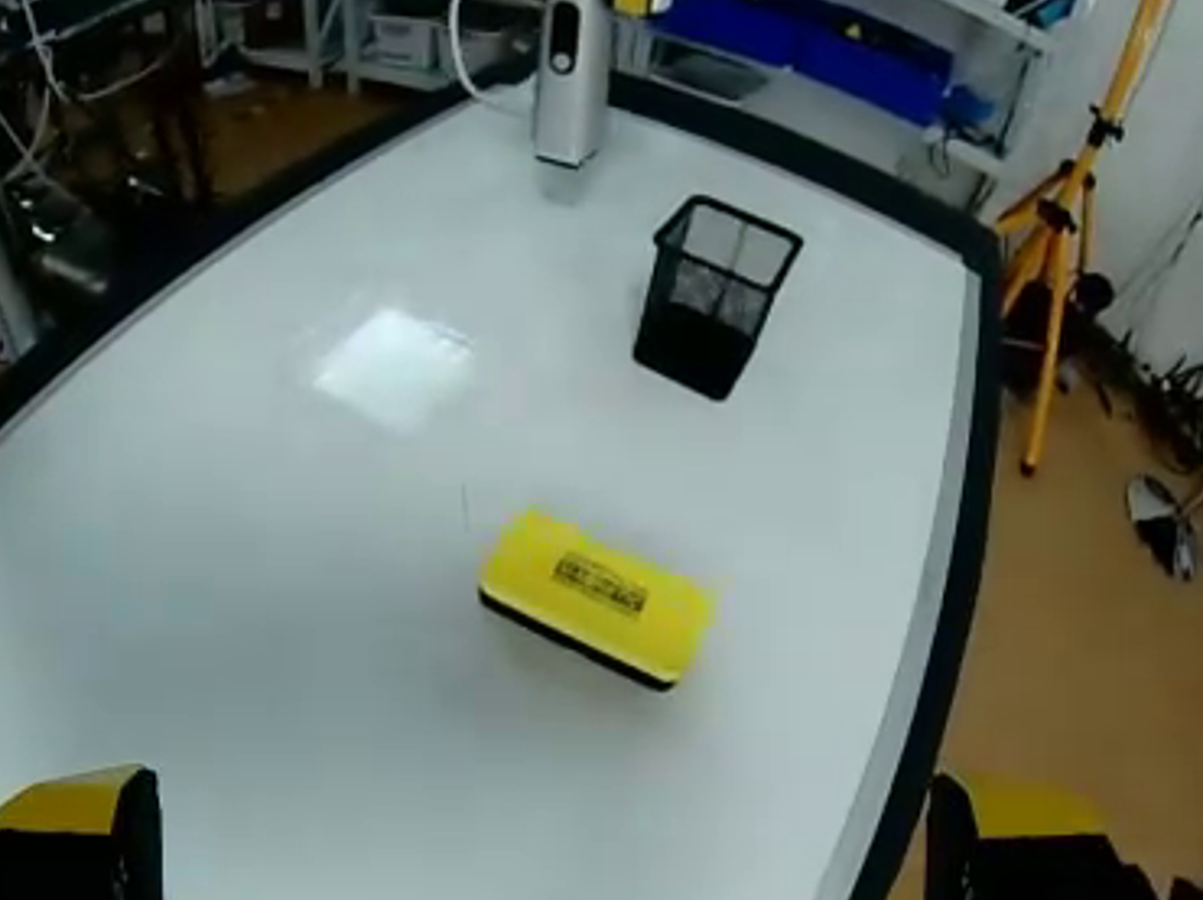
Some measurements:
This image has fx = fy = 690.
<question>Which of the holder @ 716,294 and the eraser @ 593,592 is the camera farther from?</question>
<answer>the holder</answer>
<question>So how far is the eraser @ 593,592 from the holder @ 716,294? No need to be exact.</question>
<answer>19cm</answer>
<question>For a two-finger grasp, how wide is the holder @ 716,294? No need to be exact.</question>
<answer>7cm</answer>
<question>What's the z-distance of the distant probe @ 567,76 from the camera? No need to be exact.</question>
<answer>42cm</answer>
